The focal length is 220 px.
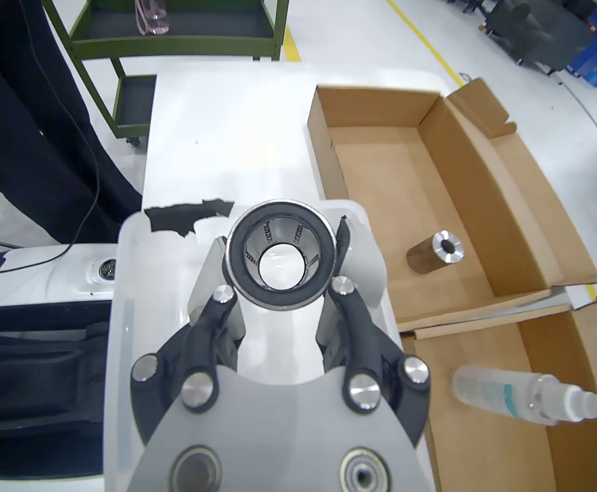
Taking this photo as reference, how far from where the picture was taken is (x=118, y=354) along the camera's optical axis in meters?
0.136

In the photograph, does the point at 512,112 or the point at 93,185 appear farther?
the point at 512,112

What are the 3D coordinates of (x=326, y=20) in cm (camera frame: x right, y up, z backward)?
(35.0, 190.7, -180.8)

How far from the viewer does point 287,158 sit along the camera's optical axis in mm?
331

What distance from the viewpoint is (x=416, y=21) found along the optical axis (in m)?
2.086

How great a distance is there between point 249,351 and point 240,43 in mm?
899

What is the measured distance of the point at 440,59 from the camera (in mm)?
1782

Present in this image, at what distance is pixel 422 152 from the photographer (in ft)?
1.178

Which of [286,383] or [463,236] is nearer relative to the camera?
[286,383]

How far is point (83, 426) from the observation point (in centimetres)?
43.6

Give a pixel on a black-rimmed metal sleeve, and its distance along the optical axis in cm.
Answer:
(281, 255), 26.9 cm

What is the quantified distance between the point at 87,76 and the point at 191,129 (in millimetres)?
720

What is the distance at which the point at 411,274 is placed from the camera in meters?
0.275

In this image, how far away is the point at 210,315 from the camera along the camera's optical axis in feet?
0.261

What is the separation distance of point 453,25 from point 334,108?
3442 mm

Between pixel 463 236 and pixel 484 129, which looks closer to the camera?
pixel 463 236

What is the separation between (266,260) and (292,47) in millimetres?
1932

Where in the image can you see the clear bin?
[125, 243]

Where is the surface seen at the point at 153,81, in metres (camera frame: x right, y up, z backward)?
(-0.636, 0.756, -1.020)
